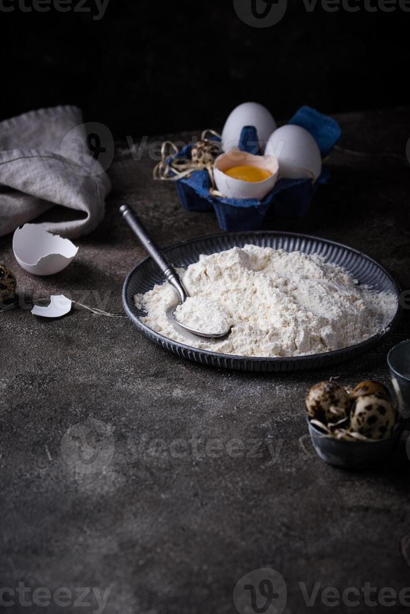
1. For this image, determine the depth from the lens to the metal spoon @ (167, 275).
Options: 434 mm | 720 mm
720 mm
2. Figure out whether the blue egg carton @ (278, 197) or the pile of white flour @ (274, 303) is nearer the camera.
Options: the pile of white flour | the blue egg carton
the pile of white flour
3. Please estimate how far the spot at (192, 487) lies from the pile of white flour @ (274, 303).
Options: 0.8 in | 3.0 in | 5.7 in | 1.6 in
5.7 in
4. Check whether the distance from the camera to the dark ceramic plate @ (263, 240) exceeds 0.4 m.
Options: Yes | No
Yes
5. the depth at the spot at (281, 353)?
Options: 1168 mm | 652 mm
652 mm
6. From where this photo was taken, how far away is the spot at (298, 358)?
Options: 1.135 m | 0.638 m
0.638 m
